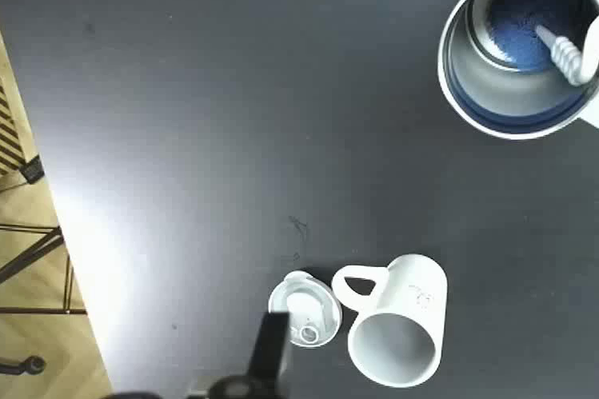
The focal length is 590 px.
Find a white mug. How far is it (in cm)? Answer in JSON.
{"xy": [397, 332], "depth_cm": 58.5}
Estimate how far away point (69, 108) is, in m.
0.64
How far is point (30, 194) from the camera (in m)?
1.82
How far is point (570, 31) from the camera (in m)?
0.48
